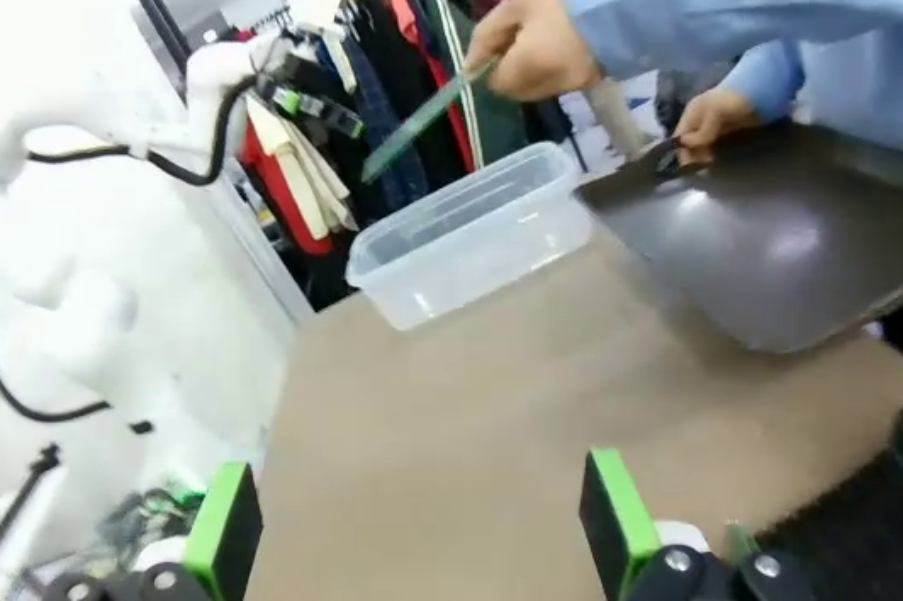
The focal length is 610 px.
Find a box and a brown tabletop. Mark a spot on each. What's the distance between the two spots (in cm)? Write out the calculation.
Box: at (469, 233), depth ≈ 72.4 cm
Brown tabletop: at (511, 416), depth ≈ 55.2 cm
Difference across the image ≈ 18.6 cm
Depth difference = 72.4 - 55.2 = 17.2 cm
Distance = √(difference across the image² + depth difference²) = √(18.6² + 17.2²) = 25.3 cm
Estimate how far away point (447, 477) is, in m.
0.524
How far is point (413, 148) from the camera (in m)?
1.890
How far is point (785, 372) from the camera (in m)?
0.412
